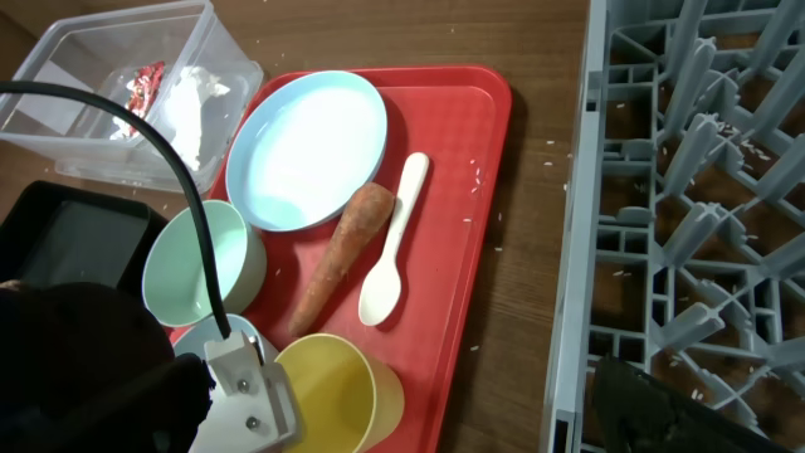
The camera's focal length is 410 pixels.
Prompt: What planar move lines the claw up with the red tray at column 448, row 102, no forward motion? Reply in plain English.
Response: You'd go 4.5 cm right and 1.6 cm up.

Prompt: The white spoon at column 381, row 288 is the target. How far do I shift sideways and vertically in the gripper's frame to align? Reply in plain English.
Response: It's 1.5 cm left and 11.2 cm down.

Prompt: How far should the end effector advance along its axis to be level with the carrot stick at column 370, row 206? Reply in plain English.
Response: About 24.0 cm, forward only.

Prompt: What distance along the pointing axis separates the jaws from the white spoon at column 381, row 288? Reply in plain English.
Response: Roughly 20.6 cm ahead of the tips.

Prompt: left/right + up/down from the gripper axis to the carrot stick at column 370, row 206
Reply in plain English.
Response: Shift 2.5 cm left and 5.5 cm down.

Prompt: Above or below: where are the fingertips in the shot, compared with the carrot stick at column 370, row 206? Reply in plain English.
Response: The fingertips appear below the carrot stick at column 370, row 206 in the shot.

